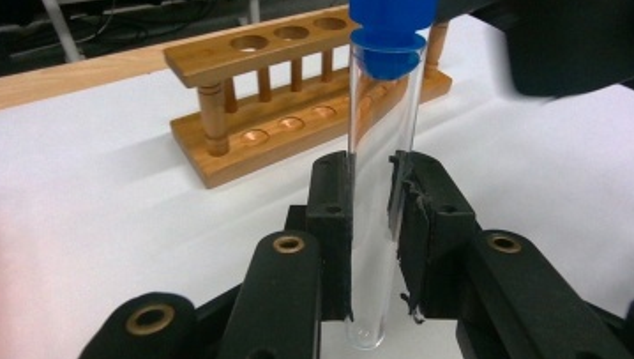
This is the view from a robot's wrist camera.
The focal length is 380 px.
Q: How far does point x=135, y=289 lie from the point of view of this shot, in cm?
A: 20.8 cm.
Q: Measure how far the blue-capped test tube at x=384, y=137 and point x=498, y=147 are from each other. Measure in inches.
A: 10.6 in.
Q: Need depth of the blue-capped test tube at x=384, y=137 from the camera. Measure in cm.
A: 6.9 cm.
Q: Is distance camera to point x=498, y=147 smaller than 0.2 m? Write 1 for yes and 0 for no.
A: 0
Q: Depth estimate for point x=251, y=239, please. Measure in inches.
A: 9.2 in.
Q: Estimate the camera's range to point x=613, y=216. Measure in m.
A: 0.252 m.
